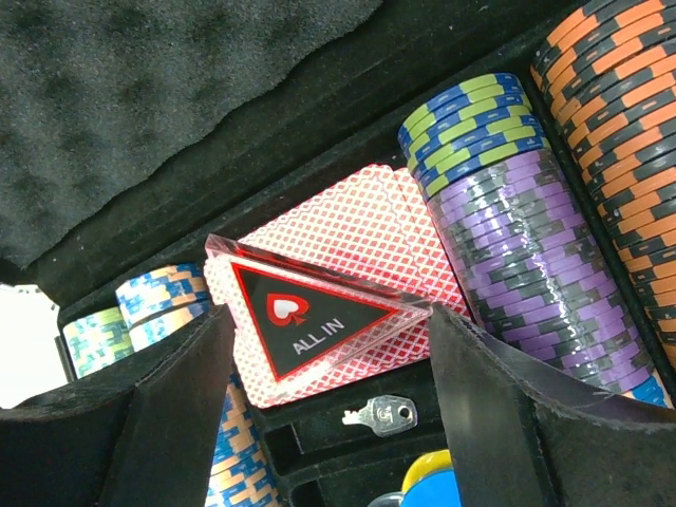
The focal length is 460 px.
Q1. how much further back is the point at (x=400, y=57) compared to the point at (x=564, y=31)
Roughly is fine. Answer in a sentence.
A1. Along the depth axis, the point at (x=400, y=57) lies beyond the point at (x=564, y=31) by 2 cm.

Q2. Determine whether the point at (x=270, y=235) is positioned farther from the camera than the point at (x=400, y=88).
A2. Yes

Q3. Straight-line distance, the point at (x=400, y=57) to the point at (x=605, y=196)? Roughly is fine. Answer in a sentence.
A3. The point at (x=400, y=57) and the point at (x=605, y=196) sit about 7 cm from each other.

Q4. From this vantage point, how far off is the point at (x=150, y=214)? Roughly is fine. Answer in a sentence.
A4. Measured from the camera, the point at (x=150, y=214) is 19 cm away.

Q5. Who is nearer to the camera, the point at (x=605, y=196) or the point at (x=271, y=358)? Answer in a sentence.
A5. Looking at the point at (x=605, y=196) and the point at (x=271, y=358), what sits nearer the lens is the point at (x=605, y=196).

